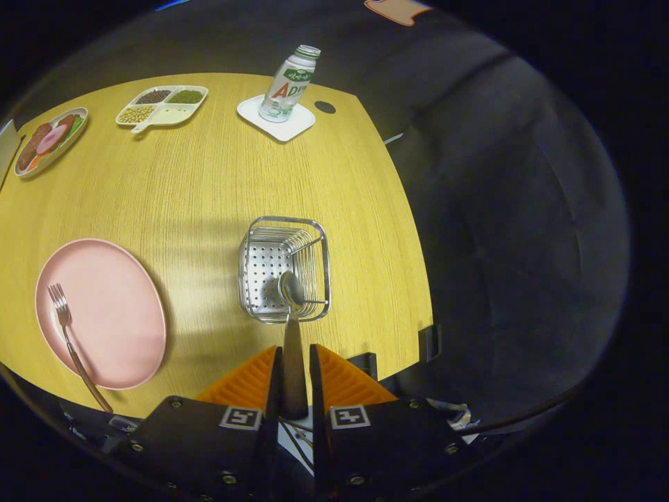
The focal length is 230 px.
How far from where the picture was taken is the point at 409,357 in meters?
0.386

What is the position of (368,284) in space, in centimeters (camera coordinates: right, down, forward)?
(5.7, 6.2, 37.2)

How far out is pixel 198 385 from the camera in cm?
19.8

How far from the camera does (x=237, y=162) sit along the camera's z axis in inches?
12.34

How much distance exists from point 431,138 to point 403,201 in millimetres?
351

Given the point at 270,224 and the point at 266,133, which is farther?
the point at 266,133

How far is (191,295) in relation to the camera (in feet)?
0.758

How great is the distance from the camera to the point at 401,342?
1.249ft

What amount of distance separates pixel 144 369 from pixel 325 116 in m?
0.644

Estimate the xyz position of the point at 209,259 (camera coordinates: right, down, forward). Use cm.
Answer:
(-15.5, 1.1, 25.5)

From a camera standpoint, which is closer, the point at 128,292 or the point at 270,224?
the point at 128,292

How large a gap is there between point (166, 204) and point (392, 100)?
73.2 cm

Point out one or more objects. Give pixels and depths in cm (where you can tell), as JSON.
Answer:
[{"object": "wire cutlery holder", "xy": [316, 237]}, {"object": "spoon", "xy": [290, 289]}, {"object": "pink plate", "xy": [116, 314], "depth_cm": 16.3}, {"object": "drink bottle", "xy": [288, 84]}, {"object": "white coaster", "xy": [274, 120], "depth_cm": 36.2}, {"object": "fork", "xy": [63, 314]}]

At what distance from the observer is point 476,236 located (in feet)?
1.976

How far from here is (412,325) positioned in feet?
1.332

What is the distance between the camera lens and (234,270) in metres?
0.268

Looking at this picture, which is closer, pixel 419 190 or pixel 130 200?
pixel 130 200

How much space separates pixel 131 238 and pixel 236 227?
0.148 m
